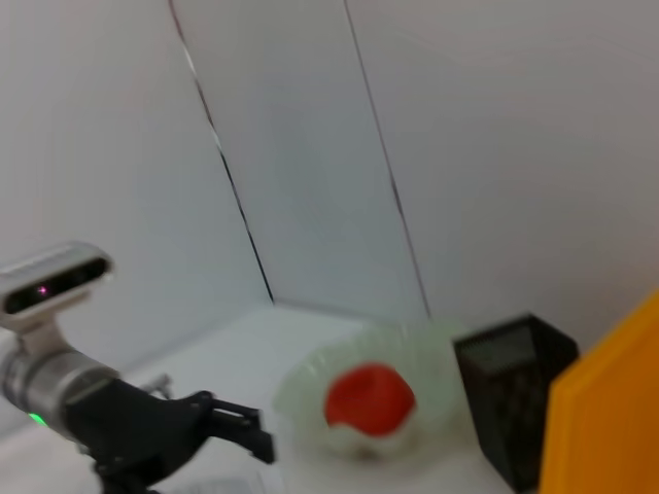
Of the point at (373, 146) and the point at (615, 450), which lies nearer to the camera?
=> point at (615, 450)
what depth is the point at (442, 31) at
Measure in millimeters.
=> 611
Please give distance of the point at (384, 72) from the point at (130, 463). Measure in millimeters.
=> 474
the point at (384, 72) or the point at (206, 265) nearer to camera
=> point at (384, 72)
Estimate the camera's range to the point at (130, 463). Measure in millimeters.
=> 416
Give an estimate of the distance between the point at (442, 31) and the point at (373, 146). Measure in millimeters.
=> 175
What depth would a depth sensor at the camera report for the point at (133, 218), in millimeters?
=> 972
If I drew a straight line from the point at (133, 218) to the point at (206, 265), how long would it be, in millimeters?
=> 143
